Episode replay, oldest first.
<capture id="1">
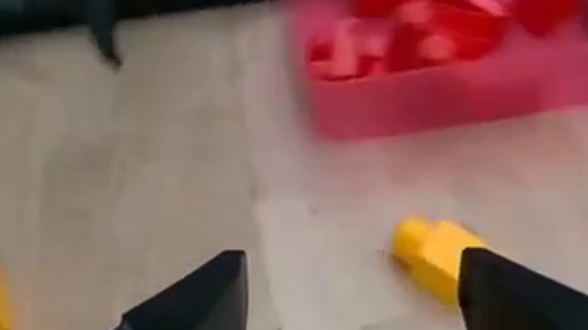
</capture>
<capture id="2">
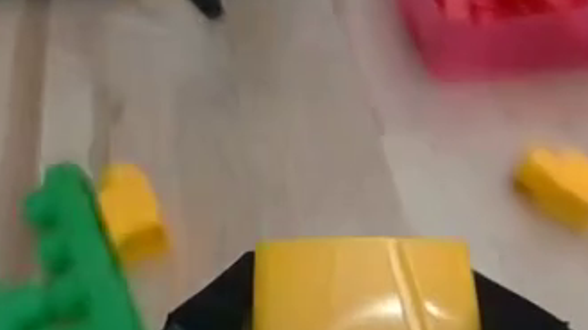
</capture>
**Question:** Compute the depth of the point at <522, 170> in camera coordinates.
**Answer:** around 375 millimetres

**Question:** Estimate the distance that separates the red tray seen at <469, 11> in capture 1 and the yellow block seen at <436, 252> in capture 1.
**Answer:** around 227 millimetres

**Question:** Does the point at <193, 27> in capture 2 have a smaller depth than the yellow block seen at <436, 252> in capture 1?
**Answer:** nope

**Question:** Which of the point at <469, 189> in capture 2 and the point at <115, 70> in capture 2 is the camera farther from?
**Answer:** the point at <115, 70> in capture 2

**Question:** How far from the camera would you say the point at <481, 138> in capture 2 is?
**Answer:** around 411 millimetres

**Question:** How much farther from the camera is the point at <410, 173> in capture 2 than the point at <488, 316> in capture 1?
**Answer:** 303 millimetres

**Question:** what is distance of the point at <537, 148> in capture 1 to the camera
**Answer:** around 412 millimetres

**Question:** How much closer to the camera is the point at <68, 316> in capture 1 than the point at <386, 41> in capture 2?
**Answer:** 125 millimetres

